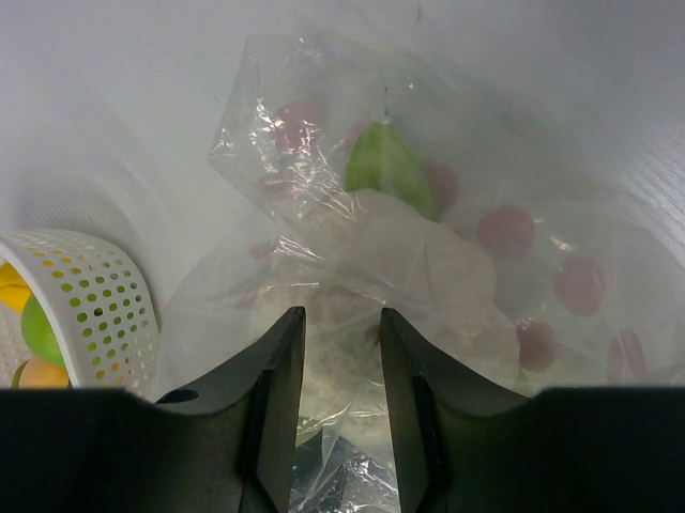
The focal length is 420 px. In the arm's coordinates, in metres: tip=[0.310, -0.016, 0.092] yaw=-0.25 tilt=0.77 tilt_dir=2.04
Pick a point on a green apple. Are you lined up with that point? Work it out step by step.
Green apple: at (36, 330)
Where the gripper would land if lowered straight down: (358, 303)
Error right in the image ≈ -0.271 m
Error up in the image ≈ -0.081 m
Image right, in the arm's axes = (cos(yaw), sin(yaw)) = (cos(-0.25), sin(-0.25)) = (0.969, -0.247)
Image up, in the arm's axes = (-sin(yaw), cos(yaw)) = (0.247, 0.969)
Move = error right × image right + error up × image up = -0.271 × (0.969, -0.247) + (-0.081) × (0.247, 0.969) = (-0.283, -0.012) m
New position = tip + move = (0.310, -0.016) + (-0.283, -0.012) = (0.027, -0.028) m
Distance to move = √((-0.283)² + (-0.012)²) = 0.283 m
Lined up (within 0.02 m)? 0.283 ≥ 0.02, so no
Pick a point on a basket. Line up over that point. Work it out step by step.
Basket: at (91, 291)
Where the gripper would land if lowered straight down: (358, 303)
Error right in the image ≈ -0.234 m
Error up in the image ≈ -0.050 m (measured parallel to the ground, though from here the point appears above the landing spot)
Image right, in the arm's axes = (cos(yaw), sin(yaw)) = (cos(-0.25), sin(-0.25)) = (0.969, -0.247)
Image up, in the arm's axes = (-sin(yaw), cos(yaw)) = (0.247, 0.969)
Move = error right × image right + error up × image up = -0.234 × (0.969, -0.247) + (-0.050) × (0.247, 0.969) = (-0.239, 0.009) m
New position = tip + move = (0.310, -0.016) + (-0.239, 0.009) = (0.071, -0.007) m
Distance to move = √((-0.239)² + 0.009²) = 0.239 m
Lined up before the move (within 0.02 m)? 0.239 ≥ 0.02, so no
